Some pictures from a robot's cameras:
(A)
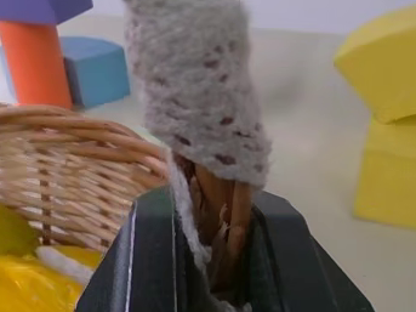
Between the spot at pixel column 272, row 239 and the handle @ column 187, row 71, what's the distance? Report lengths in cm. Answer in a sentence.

The Euclidean distance from the spot at pixel column 272, row 239 to the handle @ column 187, row 71 measures 2.6 cm.

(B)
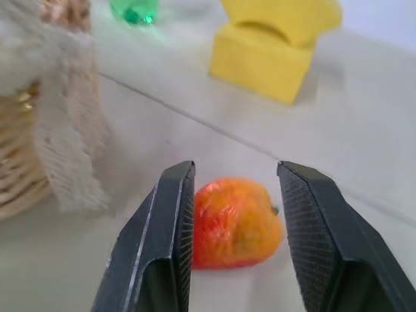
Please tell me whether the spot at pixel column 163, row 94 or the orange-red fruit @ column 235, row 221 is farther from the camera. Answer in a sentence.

In this photo, of the spot at pixel column 163, row 94 and the orange-red fruit @ column 235, row 221, the more distant one is the spot at pixel column 163, row 94.

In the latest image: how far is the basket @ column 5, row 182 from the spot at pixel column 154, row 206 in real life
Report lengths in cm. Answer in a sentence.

The distance from the spot at pixel column 154, row 206 to the basket @ column 5, row 182 is 10.9 cm.

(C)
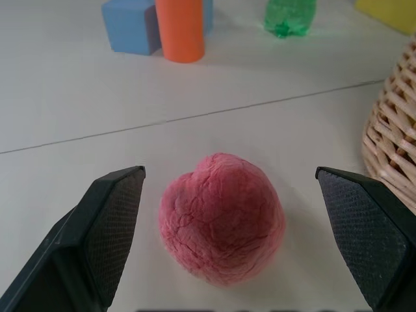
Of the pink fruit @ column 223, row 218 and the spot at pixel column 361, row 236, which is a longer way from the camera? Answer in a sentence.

Ranking the pink fruit @ column 223, row 218 and the spot at pixel column 361, row 236 by depth, the farther comes out as the pink fruit @ column 223, row 218.

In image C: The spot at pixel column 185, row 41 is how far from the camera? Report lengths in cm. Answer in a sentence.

The spot at pixel column 185, row 41 sits 27.3 cm from the camera.

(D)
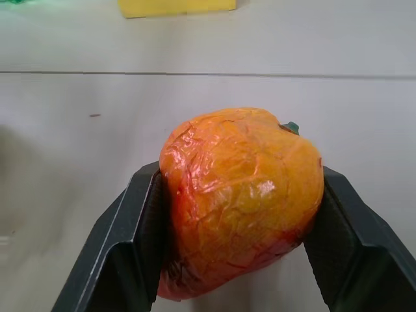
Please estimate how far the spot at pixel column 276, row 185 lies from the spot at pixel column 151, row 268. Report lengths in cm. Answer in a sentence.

The segment joining the spot at pixel column 276, row 185 and the spot at pixel column 151, row 268 has a length of 4.0 cm.

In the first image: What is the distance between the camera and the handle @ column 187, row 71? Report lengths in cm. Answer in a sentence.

Along the camera's viewing axis, the handle @ column 187, row 71 is 6.4 cm out.

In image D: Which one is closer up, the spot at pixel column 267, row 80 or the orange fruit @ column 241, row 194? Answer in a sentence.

Weighing the spot at pixel column 267, row 80 against the orange fruit @ column 241, row 194 for camera distance, the nearer is the orange fruit @ column 241, row 194.

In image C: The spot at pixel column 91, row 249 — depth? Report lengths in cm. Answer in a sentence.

The spot at pixel column 91, row 249 lies at roughly 6.1 cm from the camera.

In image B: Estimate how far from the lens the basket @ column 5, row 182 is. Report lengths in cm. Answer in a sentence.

Relative to the camera, the basket @ column 5, row 182 sits at a depth of 14.0 cm.

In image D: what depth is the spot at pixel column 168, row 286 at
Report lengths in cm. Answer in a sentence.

The photo places the spot at pixel column 168, row 286 at a depth of 8.0 cm.

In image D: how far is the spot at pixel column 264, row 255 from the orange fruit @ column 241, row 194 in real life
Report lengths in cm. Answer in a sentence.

The distance from the orange fruit @ column 241, row 194 to the spot at pixel column 264, row 255 is 1.8 cm.

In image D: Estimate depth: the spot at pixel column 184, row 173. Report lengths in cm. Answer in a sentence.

The estimated depth of the spot at pixel column 184, row 173 from the camera is 7.3 cm.

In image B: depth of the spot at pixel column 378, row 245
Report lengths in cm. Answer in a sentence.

The spot at pixel column 378, row 245 has a depth from the camera of 6.0 cm.

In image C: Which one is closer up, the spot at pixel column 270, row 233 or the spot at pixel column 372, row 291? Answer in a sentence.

From the camera's viewpoint, the closer of the spot at pixel column 270, row 233 and the spot at pixel column 372, row 291 is the spot at pixel column 372, row 291.

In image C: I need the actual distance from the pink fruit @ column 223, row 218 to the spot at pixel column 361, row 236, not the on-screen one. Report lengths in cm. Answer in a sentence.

The Euclidean distance from the pink fruit @ column 223, row 218 to the spot at pixel column 361, row 236 measures 5.2 cm.

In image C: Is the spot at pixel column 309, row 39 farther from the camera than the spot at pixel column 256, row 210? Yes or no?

Yes

